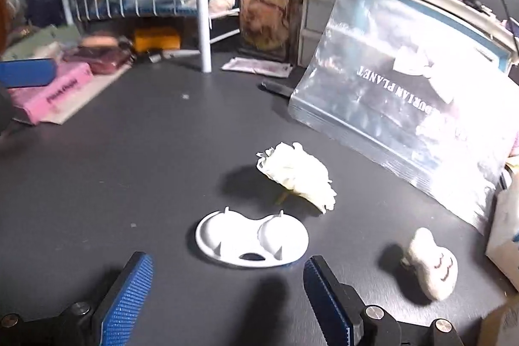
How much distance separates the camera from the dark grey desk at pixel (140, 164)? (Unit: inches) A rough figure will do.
Approx. 8 in
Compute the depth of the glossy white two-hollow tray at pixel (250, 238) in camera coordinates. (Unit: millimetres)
Approx. 142 mm
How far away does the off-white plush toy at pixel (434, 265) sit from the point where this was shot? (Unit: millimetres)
Approx. 109 mm
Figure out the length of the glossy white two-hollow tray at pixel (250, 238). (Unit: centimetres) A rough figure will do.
Approx. 6 cm
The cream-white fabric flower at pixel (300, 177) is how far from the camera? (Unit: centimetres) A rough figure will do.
Approx. 15 cm
